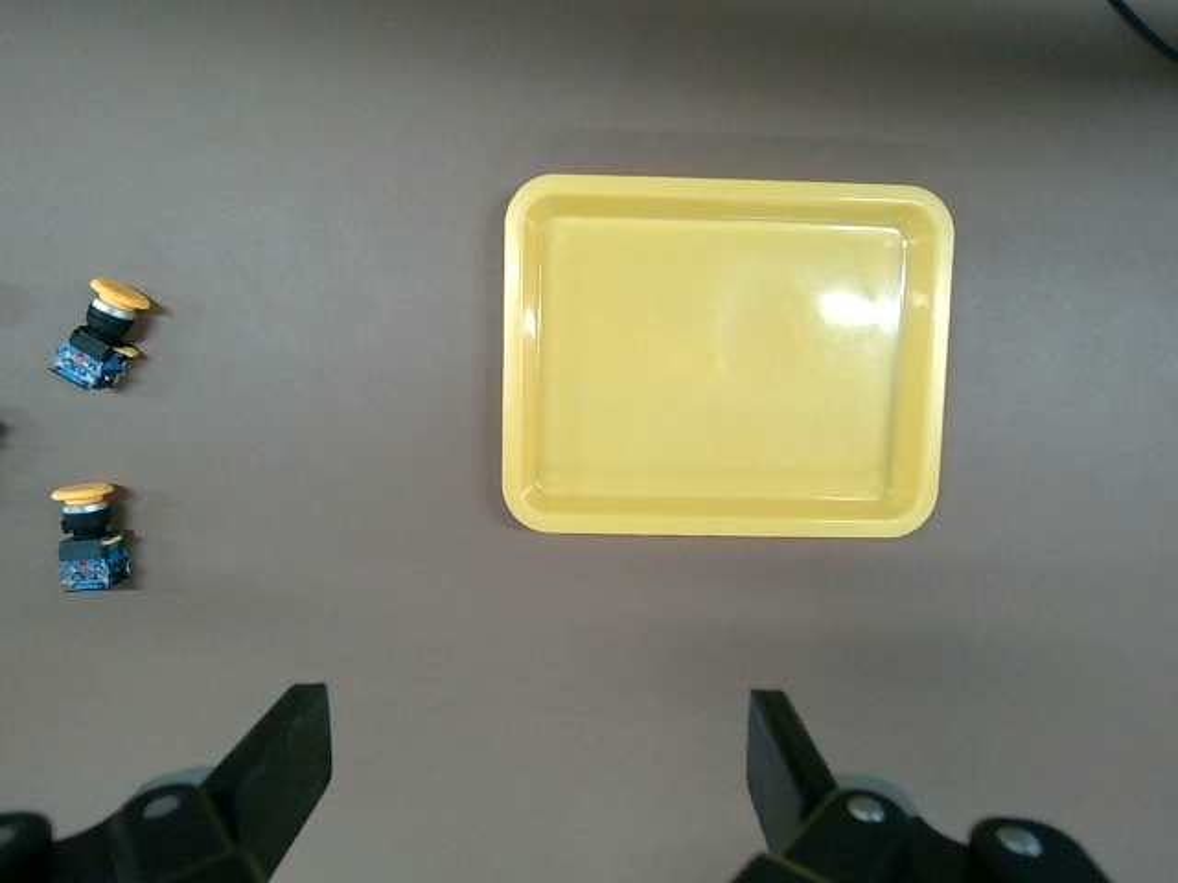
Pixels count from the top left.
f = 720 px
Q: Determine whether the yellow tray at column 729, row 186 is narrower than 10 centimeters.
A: nope
